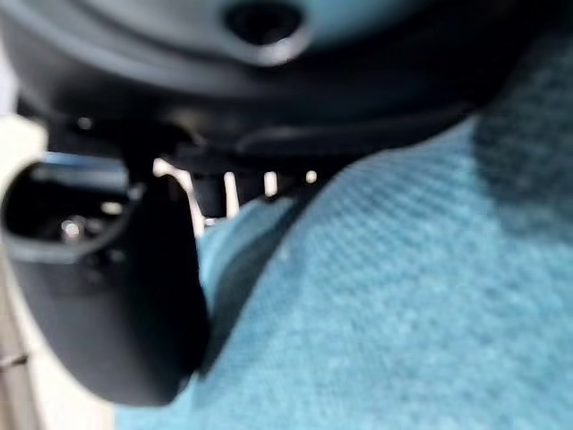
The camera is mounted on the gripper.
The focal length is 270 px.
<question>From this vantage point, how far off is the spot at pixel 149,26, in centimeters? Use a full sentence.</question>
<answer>In this image, the depth of the spot at pixel 149,26 is roughly 4 cm.</answer>
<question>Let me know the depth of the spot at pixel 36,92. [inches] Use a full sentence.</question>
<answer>From the lens, the spot at pixel 36,92 is about 2 in away.</answer>
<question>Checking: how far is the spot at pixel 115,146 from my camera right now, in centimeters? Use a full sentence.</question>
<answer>The camera sees the spot at pixel 115,146 at a depth of 6 cm.</answer>
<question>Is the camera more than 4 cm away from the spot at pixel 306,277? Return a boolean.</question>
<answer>true</answer>
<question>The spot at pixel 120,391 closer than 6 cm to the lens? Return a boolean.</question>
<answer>false</answer>
